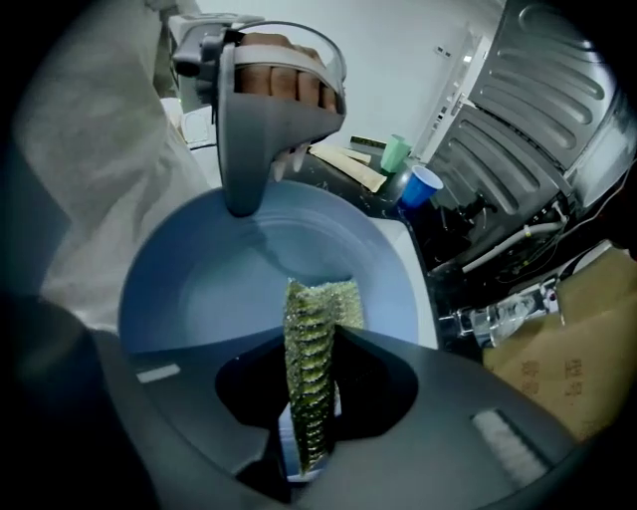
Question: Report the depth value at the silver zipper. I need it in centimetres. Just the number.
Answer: No silver zipper in view.

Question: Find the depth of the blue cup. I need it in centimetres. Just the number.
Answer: 25.2

